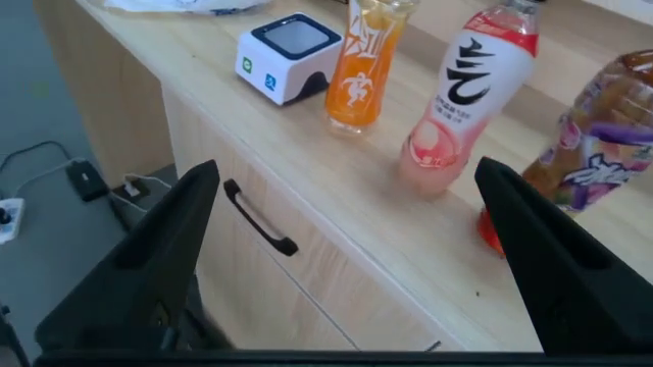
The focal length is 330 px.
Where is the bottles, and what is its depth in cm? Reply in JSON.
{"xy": [459, 103], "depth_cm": 26.9}
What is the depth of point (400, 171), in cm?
35.5
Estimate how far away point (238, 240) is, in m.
0.54
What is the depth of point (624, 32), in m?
0.45
